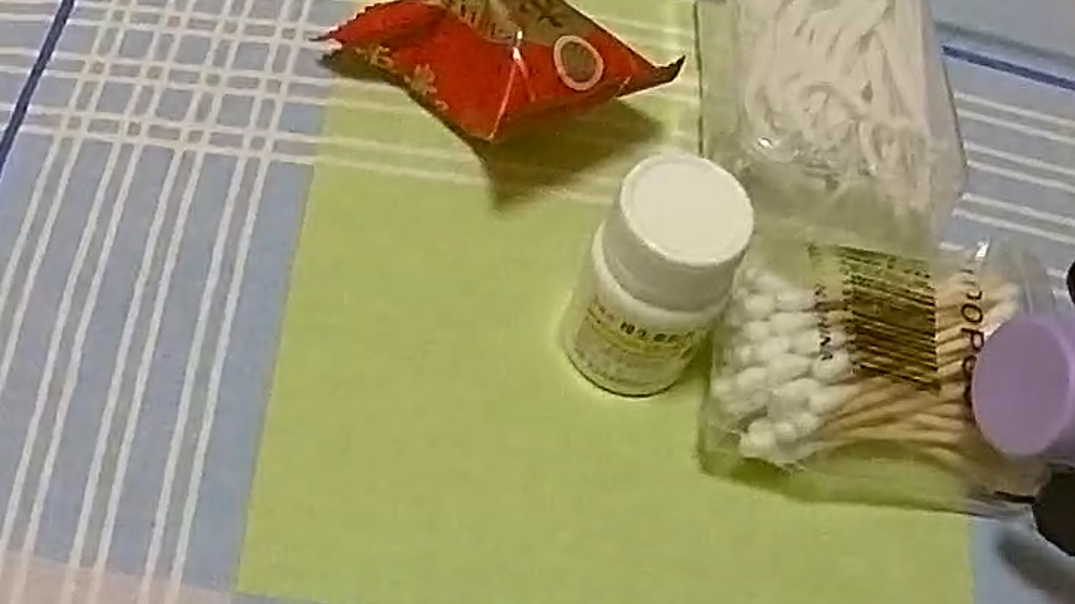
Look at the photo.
Query: Which way along the image's horizontal axis does the red packet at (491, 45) need to go to meet the white bottle? Reply with left or right.
Result: right
Query: At a 6cm opening, is the white bottle too wide for the gripper fingers?
Result: No.
Query: Image-space vertical direction of the red packet relative to the white bottle: up or down?
Result: up
